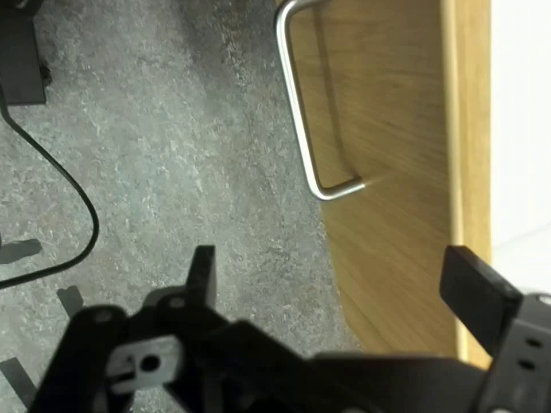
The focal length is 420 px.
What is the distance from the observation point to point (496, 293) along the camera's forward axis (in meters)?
0.130

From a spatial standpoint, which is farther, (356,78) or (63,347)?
(356,78)

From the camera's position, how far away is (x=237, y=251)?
44.47 inches

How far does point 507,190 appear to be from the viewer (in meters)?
0.358

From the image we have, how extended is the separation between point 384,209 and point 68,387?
193mm

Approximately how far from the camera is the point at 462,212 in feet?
0.598

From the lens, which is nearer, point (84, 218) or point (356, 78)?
point (356, 78)

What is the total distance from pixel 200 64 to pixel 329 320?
853 millimetres

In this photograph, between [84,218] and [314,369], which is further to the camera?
[84,218]

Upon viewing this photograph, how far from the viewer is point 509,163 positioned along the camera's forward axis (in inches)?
13.68

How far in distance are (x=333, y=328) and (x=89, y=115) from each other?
0.947 meters

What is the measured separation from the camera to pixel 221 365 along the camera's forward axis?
3.49 inches

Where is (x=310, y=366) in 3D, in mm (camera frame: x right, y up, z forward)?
(7, -32, 86)

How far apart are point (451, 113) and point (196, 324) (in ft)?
0.403

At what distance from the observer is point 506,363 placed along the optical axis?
88 millimetres

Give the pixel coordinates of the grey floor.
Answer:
(151, 189)

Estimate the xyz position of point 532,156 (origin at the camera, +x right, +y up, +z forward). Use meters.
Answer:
(0.204, 0.040, 0.353)

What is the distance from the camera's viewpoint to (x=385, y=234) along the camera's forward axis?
0.252m

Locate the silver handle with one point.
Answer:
[298, 109]
